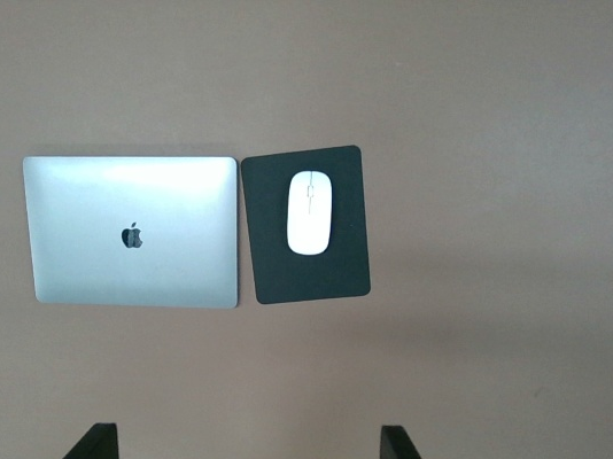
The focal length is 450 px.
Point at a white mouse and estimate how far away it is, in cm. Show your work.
Position in the image: (310, 192)
Edges: (309, 171), (309, 255)
Apparent span = 255 − 171 = 84 px
Actual span ≈ 11.4 cm
Distance from the camera = focal length × actual span / apparent span = 450 × 11.4 / 84 = 61.1 cm
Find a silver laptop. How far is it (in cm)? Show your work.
Position in the image: (129, 230)
Edges: (28, 231), (235, 233)
Apparent span = √((235 − 28)² + (233 − 231)²) = 207 px
Actual span ≈ 30.5 cm
Distance from the camera = focal length × actual span / apparent span = 450 × 30.5 / 207 = 66.3 cm
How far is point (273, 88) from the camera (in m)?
0.590
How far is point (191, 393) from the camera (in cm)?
68.4
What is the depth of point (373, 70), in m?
0.578
